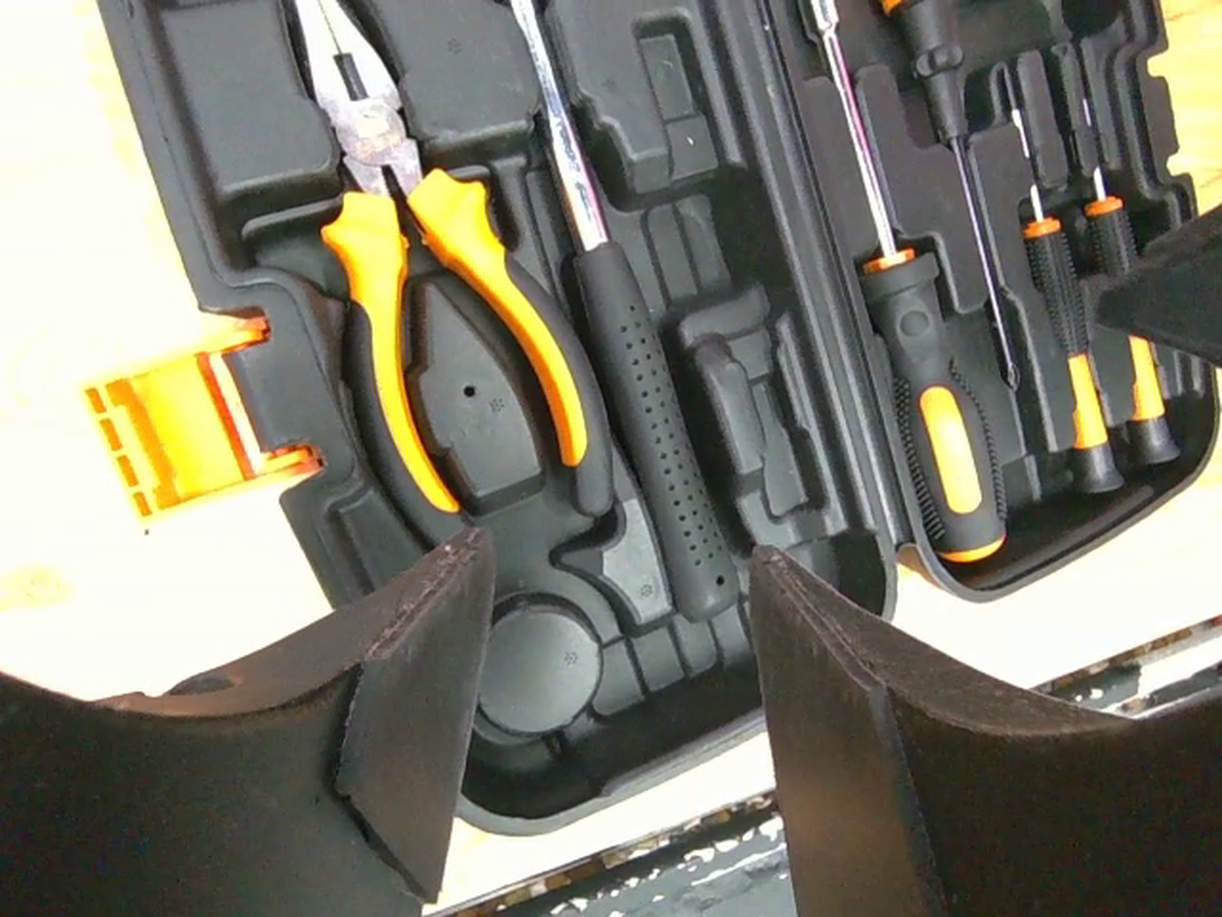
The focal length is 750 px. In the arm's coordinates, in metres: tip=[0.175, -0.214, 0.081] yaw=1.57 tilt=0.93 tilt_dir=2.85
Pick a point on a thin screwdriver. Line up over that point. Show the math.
Thin screwdriver: pixel (948, 444)
Going straight down, the gripper lands at: (550, 533)
Gap right in the picture ≈ 0.116 m
Gap up in the picture ≈ 0.027 m
Picture right, in the arm's axes = (cos(yaw), sin(yaw)) = (cos(1.57), sin(1.57)) = (0.001, 1.000)
Picture up, in the arm's axes = (-sin(yaw), cos(yaw)) = (-1.000, 0.001)
Move = gap right × picture right + gap up × picture up = 0.116 × (0.001, 1.000) + 0.027 × (-1.000, 0.001) = (-0.027, 0.116) m
Target = tip + move = (0.175, -0.214) + (-0.027, 0.116) = (0.148, -0.098) m
Distance to move = √((-0.027)² + 0.116²) = 0.119 m
Lined up before moving (within 0.02 m)? 0.119 ≥ 0.02, so no
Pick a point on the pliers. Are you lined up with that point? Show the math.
Pliers: pixel (354, 86)
Going straight down, the gripper lands at: (550, 533)
Gap right in the picture ≈ -0.052 m
Gap up in the picture ≈ 0.105 m
Picture right, in the arm's axes = (cos(yaw), sin(yaw)) = (cos(1.57), sin(1.57)) = (0.001, 1.000)
Picture up, in the arm's axes = (-sin(yaw), cos(yaw)) = (-1.000, 0.001)
Move = gap right × picture right + gap up × picture up = -0.052 × (0.001, 1.000) + 0.105 × (-1.000, 0.001) = (-0.105, -0.052) m
Target = tip + move = (0.175, -0.214) + (-0.105, -0.052) = (0.070, -0.266) m
Distance to move = √((-0.105)² + (-0.052)²) = 0.117 m
Lined up (within 0.02 m)? 0.117 ≥ 0.02, so no
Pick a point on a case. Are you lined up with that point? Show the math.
Case: pixel (711, 119)
Going straight down, the gripper lands at: (550, 533)
Gap right in the picture ≈ 0.038 m
Gap up in the picture ≈ 0.112 m
Picture right, in the arm's axes = (cos(yaw), sin(yaw)) = (cos(1.57), sin(1.57)) = (0.001, 1.000)
Picture up, in the arm's axes = (-sin(yaw), cos(yaw)) = (-1.000, 0.001)
Move = gap right × picture right + gap up × picture up = 0.038 × (0.001, 1.000) + 0.112 × (-1.000, 0.001) = (-0.112, 0.038) m
Target = tip + move = (0.175, -0.214) + (-0.112, 0.038) = (0.063, -0.176) m
Distance to move = √((-0.112)² + 0.038²) = 0.118 m
Lined up (within 0.02 m)? 0.118 ≥ 0.02, so no
